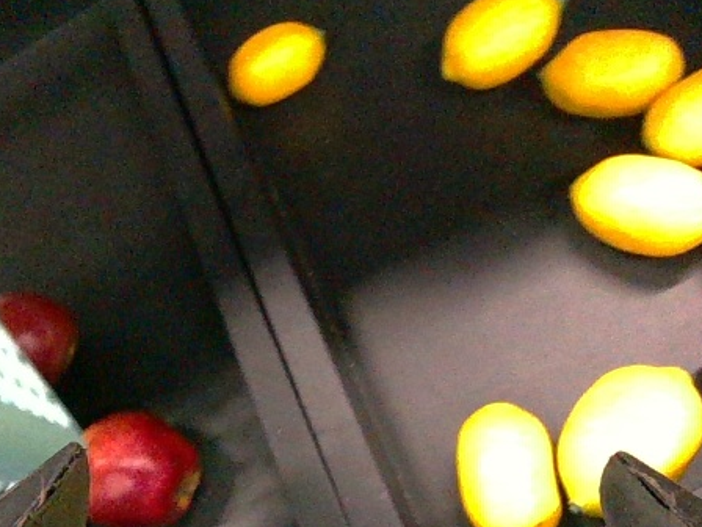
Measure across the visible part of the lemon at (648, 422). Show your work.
True size ≈ 8.0 cm
Edges: (558, 467), (700, 397)
Apparent size = √((700 - 558)² + (467 - 397)²) = 158 px
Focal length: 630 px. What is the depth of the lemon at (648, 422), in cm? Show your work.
Distance from the camera = focal length · true size / apparent size = 630 · 8.0 / 158 = 31.9 cm
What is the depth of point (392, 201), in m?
0.468
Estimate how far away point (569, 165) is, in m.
0.434
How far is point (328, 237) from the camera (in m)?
0.471
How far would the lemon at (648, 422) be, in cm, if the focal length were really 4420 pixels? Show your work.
Distance from the camera = focal length · true size / apparent size = 4420 · 8.0 / 158 = 223.8 cm
